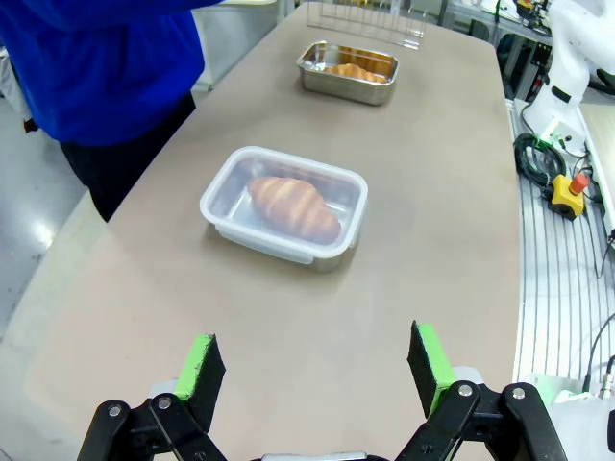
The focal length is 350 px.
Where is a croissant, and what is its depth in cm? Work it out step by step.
Pixel: (293, 206)
Edge pixels: (276, 226), (315, 188)
Apparent span = √((315 - 276)² + (226 - 188)²) = 54 px
True span ≈ 7.1 cm
Depth = focal length × true span / apparent span = 350 × 7.1 / 54 = 46.0 cm
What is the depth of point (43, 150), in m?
1.844
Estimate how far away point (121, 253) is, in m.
0.443
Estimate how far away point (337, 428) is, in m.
0.332
